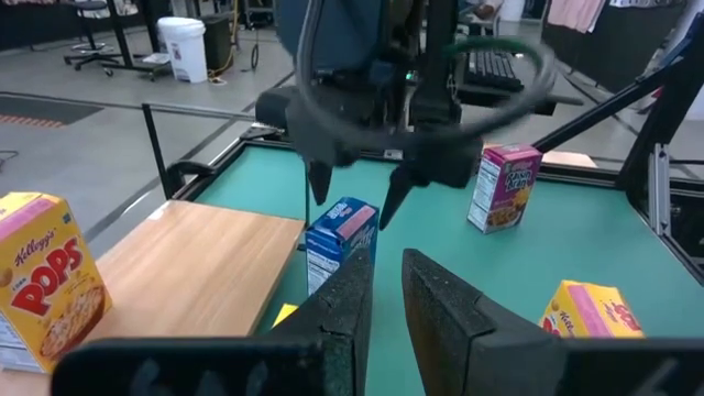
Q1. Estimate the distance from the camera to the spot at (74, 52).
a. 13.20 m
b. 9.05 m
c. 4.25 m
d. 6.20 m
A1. c

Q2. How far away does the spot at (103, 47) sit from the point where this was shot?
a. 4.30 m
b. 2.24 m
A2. a

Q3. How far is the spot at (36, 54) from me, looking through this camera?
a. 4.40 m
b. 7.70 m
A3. a

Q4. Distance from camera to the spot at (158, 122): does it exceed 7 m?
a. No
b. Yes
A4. a

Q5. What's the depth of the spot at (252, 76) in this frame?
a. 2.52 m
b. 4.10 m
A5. b

